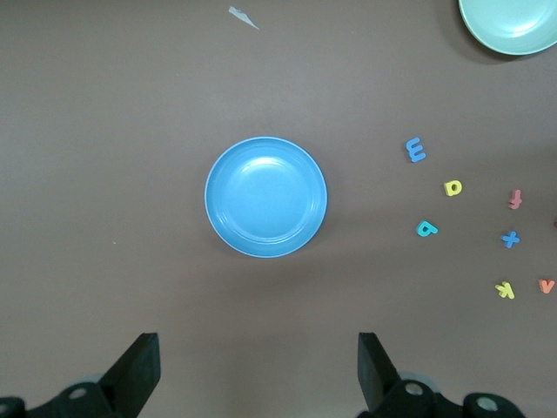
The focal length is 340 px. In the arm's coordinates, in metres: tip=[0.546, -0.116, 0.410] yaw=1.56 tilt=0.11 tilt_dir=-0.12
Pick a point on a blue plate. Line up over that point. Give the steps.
Blue plate: pixel (265, 191)
Going straight down, the gripper lands at: (278, 201)
Error right in the picture ≈ -0.020 m
Error up in the picture ≈ 0.018 m
Picture right, in the arm's axes = (cos(yaw), sin(yaw)) = (cos(1.56), sin(1.56)) = (0.011, 1.000)
Picture up, in the arm's axes = (-sin(yaw), cos(yaw)) = (-1.000, 0.011)
Move = error right × picture right + error up × picture up = -0.020 × (0.011, 1.000) + 0.018 × (-1.000, 0.011) = (-0.018, -0.020) m
Target = tip + move = (0.546, -0.116) + (-0.018, -0.020) = (0.528, -0.136) m
Length of the move = √((-0.018)² + (-0.020)²) = 0.027 m
Lined up to begin with (within 0.02 m)? 0.027 ≥ 0.02, so no
